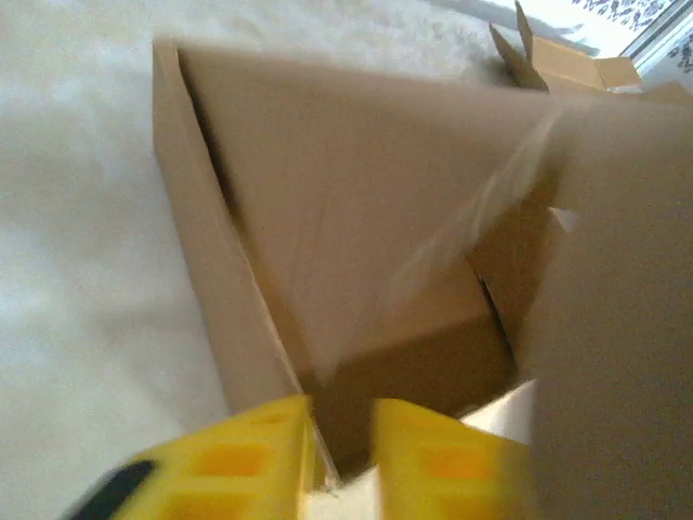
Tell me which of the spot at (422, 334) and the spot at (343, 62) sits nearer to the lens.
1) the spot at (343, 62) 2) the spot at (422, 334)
2
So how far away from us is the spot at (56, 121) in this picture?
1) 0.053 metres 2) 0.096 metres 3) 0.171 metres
3
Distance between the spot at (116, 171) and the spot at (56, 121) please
0.032 metres.
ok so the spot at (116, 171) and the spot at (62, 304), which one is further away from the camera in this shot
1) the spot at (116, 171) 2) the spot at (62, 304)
1
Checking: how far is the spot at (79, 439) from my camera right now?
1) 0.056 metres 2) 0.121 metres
2
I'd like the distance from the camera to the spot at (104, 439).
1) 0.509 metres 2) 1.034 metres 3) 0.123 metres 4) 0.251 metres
3
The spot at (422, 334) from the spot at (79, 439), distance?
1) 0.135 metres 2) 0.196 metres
1
